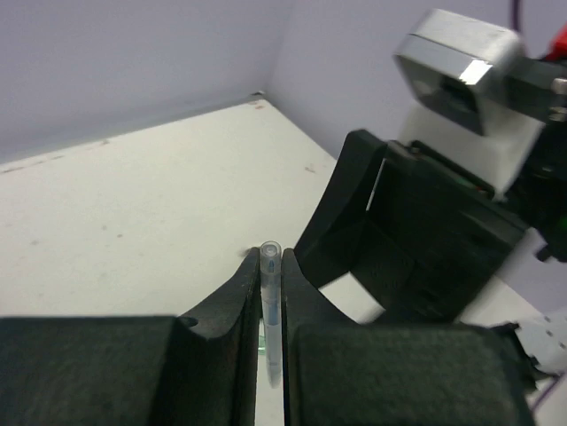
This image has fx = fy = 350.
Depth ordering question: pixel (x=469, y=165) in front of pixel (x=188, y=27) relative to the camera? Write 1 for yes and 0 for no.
1
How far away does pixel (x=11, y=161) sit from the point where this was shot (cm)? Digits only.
55.8
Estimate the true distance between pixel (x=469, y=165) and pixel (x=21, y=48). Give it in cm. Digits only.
59.6
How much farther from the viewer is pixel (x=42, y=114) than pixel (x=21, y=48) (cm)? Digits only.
8.1
